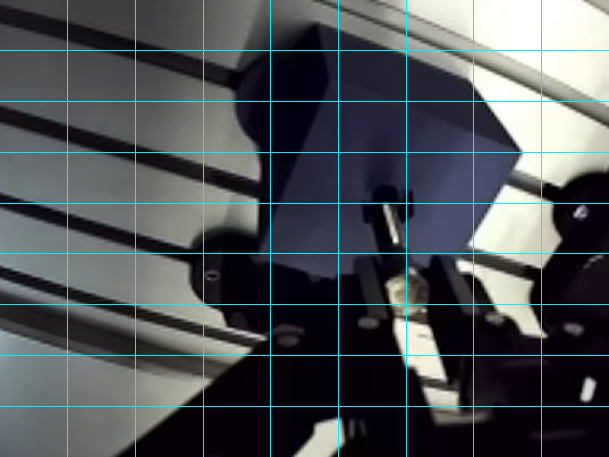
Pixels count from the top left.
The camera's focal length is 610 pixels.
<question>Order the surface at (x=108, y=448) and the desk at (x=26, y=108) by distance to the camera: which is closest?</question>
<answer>Should be the desk at (x=26, y=108).</answer>
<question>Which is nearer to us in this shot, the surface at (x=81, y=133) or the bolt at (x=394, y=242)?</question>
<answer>The bolt at (x=394, y=242) is nearer.</answer>
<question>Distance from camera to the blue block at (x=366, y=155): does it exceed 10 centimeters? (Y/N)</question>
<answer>Y</answer>
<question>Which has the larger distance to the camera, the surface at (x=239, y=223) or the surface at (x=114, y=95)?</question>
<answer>The surface at (x=239, y=223) is the more distant one.</answer>
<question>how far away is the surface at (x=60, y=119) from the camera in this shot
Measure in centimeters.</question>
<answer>About 26.5 centimeters.</answer>
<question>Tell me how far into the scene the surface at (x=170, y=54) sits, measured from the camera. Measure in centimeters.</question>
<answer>Somewhere near 25.6 centimeters.</answer>
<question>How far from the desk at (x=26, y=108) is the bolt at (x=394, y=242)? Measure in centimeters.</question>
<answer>Approximately 18.5 centimeters.</answer>
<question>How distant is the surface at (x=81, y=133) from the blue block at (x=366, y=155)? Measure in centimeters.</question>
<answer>It comes to 14.7 centimeters.</answer>
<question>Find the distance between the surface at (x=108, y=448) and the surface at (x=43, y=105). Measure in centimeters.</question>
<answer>I get 25.1 centimeters.</answer>
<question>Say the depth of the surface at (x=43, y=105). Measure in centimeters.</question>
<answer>26.0 centimeters from the camera.</answer>
